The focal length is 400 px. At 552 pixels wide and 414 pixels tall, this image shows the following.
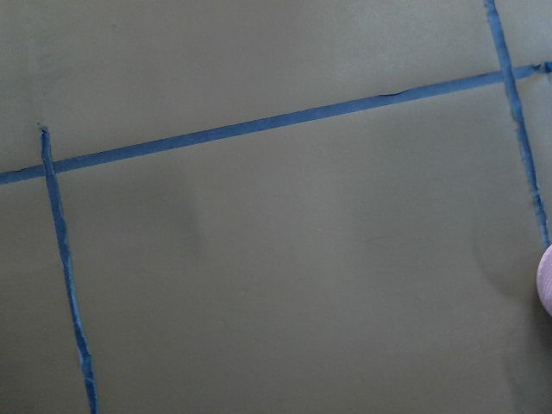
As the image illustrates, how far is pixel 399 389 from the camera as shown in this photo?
1.093 feet

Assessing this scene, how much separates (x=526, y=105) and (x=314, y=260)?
0.22 m

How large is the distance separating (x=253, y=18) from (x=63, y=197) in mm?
224

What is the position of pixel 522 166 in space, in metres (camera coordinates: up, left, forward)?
(0.036, -0.208, 0.339)

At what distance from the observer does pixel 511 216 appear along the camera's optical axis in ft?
1.11

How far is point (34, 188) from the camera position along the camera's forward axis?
1.121ft

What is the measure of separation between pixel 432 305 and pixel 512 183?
124 millimetres

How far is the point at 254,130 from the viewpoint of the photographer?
342 millimetres

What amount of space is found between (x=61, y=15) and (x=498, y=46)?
1.244ft

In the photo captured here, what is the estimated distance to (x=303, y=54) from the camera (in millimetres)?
344

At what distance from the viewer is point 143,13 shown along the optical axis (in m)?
0.35

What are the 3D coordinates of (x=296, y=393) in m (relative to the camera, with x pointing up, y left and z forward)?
(-0.153, -0.016, 0.333)

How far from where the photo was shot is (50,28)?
1.139 feet

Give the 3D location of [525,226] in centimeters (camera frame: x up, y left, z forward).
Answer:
(-1.4, -21.0, 33.7)

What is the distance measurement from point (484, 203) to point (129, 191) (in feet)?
0.98

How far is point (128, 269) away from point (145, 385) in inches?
3.83

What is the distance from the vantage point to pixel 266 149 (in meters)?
0.34

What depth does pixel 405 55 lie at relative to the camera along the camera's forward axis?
344mm
